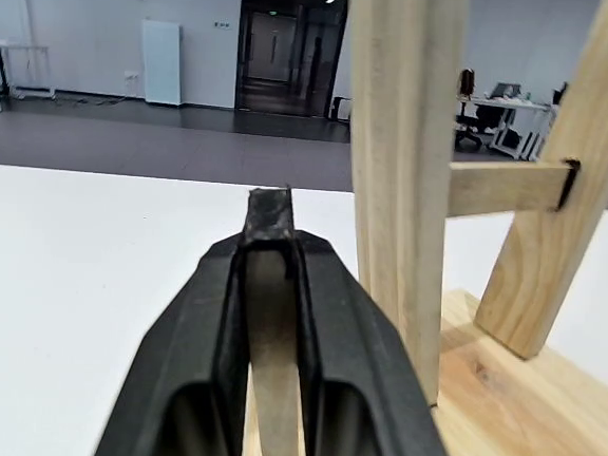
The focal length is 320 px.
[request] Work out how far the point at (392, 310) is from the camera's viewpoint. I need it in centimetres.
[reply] around 14.9cm
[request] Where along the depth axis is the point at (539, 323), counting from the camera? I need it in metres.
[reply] around 0.212m
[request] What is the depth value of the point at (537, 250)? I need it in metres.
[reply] around 0.210m
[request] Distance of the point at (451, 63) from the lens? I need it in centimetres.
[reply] around 11.1cm
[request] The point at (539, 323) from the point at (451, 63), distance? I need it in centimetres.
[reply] around 18.6cm
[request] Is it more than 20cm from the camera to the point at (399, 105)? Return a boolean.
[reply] false
